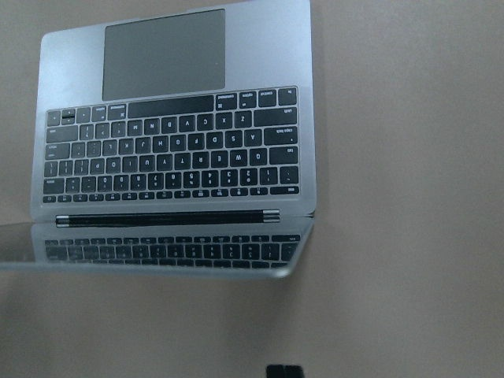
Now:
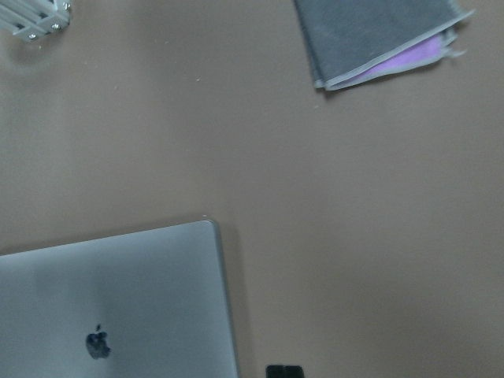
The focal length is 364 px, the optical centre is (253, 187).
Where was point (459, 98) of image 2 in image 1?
out of view
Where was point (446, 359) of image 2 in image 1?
out of view
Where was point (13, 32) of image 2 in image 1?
out of view
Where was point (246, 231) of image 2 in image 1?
[329, 12]
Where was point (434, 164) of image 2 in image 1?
out of view
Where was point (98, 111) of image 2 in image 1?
out of view
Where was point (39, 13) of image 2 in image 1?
out of view
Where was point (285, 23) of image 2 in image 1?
out of view
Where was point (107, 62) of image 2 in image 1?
out of view
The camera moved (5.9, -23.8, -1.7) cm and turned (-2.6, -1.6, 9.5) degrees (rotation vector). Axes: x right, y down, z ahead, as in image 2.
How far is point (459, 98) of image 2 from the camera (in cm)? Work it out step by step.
Same point in image 1: out of view, so can't triangulate
Depth by eye ≈ 31.1 cm
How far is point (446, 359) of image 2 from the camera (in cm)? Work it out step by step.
Same point in image 1: out of view, so can't triangulate
Depth by eye ≈ 31.2 cm
